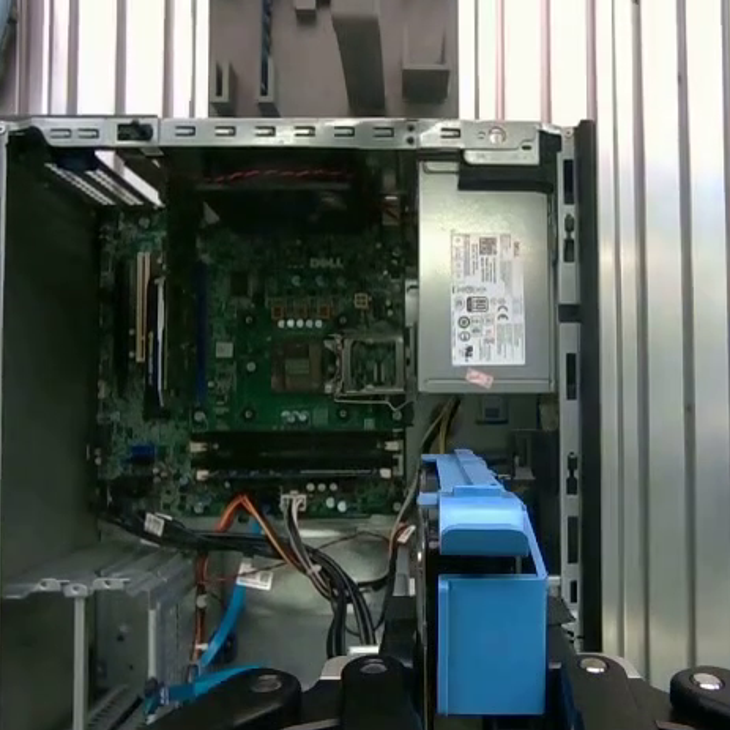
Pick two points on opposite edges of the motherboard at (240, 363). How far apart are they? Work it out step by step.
Real size ~ 24.1 cm
Opposite edges: (100, 362), (404, 366)
Size in pixels = sqrt((404 - 100)**2 + (366 - 362)**2) = 304 px
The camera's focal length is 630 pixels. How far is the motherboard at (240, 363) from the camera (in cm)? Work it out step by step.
Depth = focal length * real size / size in pixels = 630 * 24.1 / 304 = 49.9 cm
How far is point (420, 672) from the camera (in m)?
0.120
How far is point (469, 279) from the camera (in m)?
0.363
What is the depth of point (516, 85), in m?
0.534
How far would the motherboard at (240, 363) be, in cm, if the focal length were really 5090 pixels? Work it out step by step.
Depth = focal length * real size / size in pixels = 5090 * 24.1 / 304 = 403.5 cm
